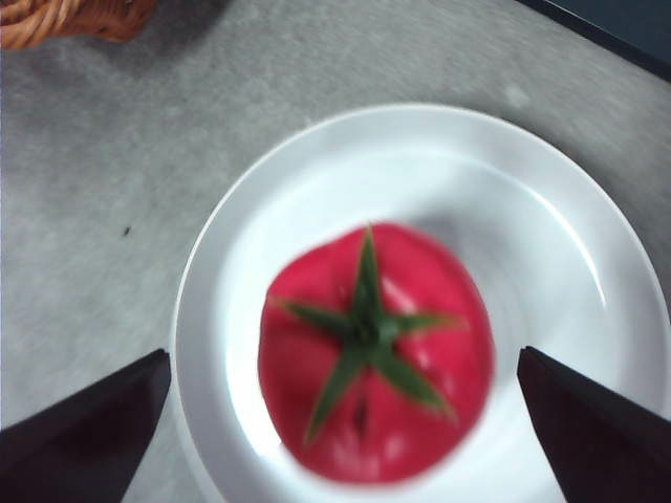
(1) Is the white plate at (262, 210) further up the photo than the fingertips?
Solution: Yes.
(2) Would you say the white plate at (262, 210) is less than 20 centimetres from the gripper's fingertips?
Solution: Yes.
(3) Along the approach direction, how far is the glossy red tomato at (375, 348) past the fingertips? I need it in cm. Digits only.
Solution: 1.1
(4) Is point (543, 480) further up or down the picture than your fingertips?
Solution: Down.
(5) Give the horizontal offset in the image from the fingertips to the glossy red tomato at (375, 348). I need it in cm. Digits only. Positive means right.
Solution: +0.8
